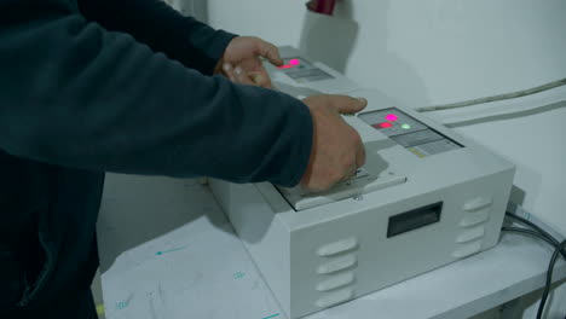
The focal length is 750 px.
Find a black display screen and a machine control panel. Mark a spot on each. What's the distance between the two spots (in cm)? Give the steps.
Black display screen: pixel (414, 219), depth ≈ 80.5 cm
Machine control panel: pixel (409, 132), depth ≈ 91.5 cm
Offset in the image plane ≈ 9.8 cm
Depth offset = 91.5 - 80.5 = 11.0 cm
Straight-line distance = √(offset in the image plane² + depth offset²) = √(9.8² + 11.0²) = 14.7 cm
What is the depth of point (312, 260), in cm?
76.4
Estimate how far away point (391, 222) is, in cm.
79.1
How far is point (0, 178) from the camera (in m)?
0.750
